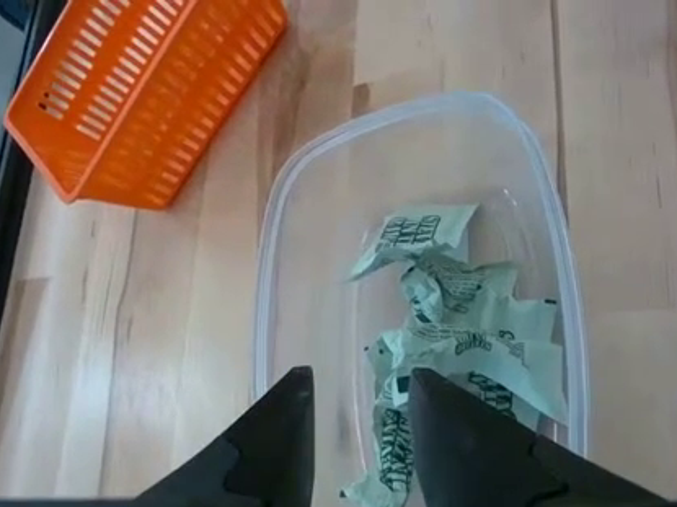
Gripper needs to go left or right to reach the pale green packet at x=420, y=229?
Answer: My answer: right.
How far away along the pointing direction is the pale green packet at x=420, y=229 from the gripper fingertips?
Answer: 2.9 inches from the fingertips.
